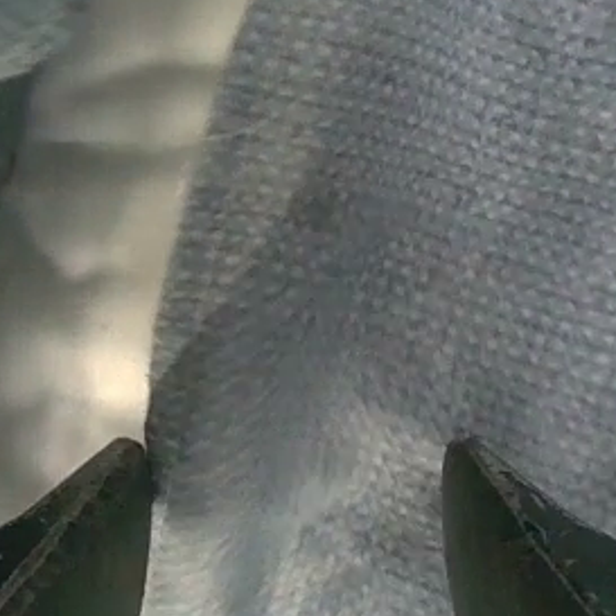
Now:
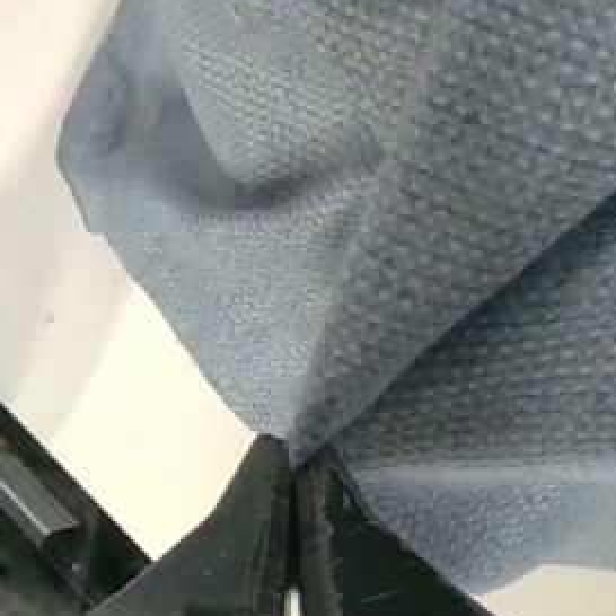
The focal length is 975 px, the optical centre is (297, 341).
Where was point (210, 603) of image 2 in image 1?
on the gripper
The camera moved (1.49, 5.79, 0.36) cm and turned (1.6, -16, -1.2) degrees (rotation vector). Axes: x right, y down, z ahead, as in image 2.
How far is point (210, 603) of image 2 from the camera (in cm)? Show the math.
In image 1: it moves with the camera, so can't triangulate
Estimated depth ≈ 8.3 cm
